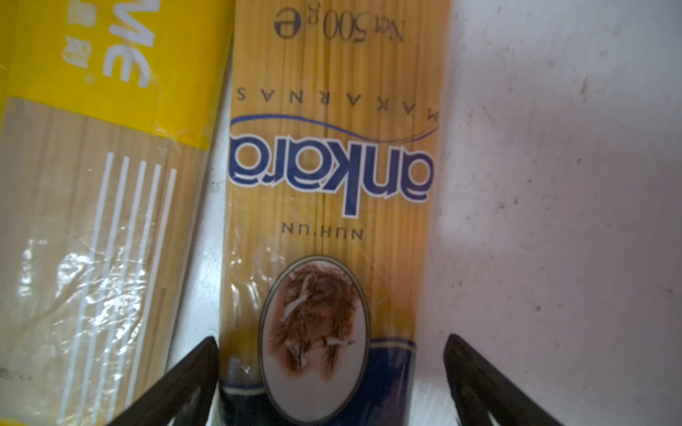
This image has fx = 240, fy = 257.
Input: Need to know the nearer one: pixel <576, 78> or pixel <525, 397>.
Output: Pixel <525, 397>.
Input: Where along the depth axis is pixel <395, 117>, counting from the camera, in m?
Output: 0.078 m.
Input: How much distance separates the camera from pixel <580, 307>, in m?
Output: 0.103 m.
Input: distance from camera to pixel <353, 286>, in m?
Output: 0.079 m.
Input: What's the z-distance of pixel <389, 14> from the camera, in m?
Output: 0.079 m.
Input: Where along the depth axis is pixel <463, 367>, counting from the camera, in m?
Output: 0.081 m.
